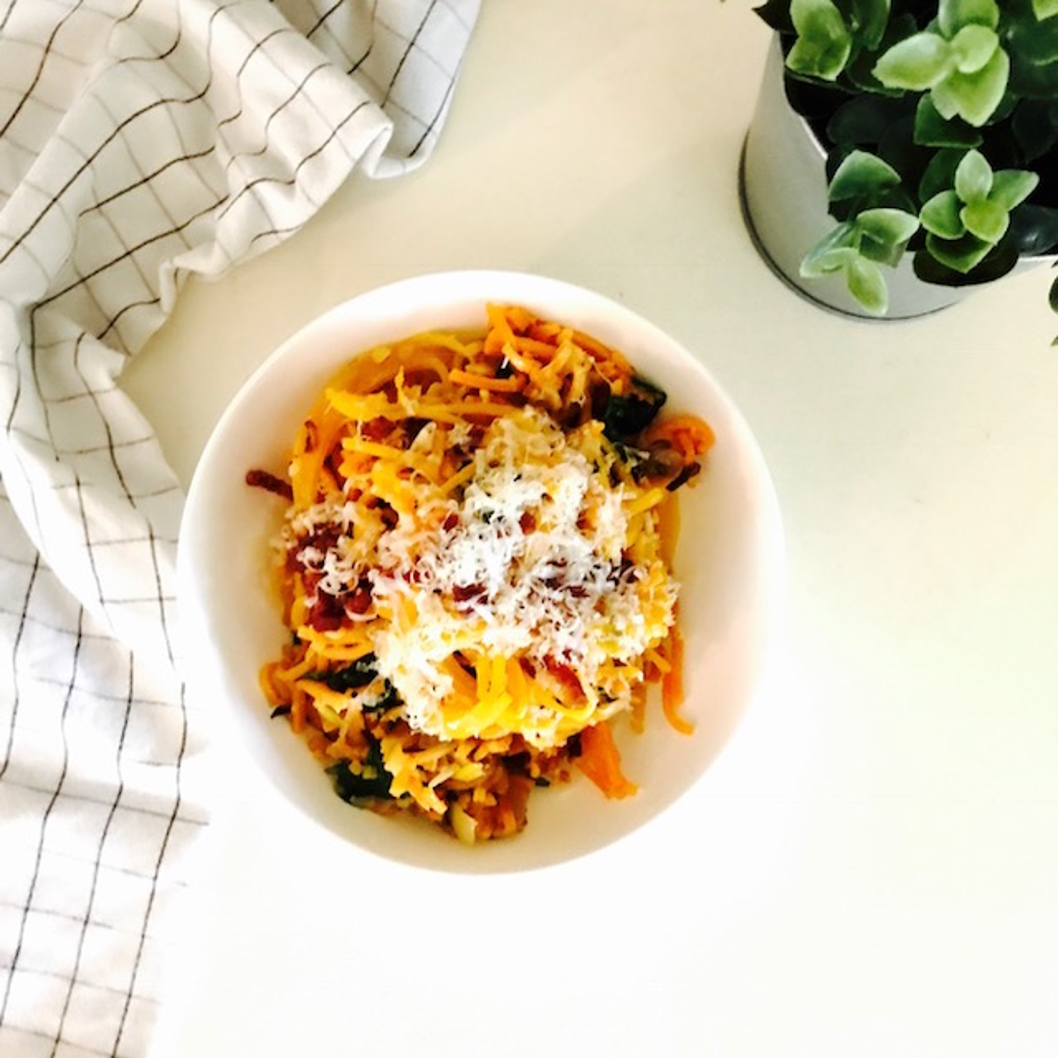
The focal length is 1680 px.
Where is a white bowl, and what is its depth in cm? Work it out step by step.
Position in the image: (705, 569)
Opposite edges: (184, 514), (774, 629)
Size in the image = sqrt((774 - 184)**2 + (629 - 514)**2) = 601 px
Physical size ~ 21.1 cm
Distance = focal length * physical size / size in the image = 1680 * 21.1 / 601 = 59.0 cm
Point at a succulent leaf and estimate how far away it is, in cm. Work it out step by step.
Position in the image: (916, 63)
Opposite edges: (875, 75), (953, 52)
Size in the image = sqrt((953 - 875)**2 + (75 - 52)**2) = 81 px
Physical size ~ 2.2 cm
Distance = focal length * physical size / size in the image = 1680 * 2.2 / 81 = 45.6 cm
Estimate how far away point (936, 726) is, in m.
0.635
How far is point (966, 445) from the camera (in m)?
0.648
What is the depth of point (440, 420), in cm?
58.9
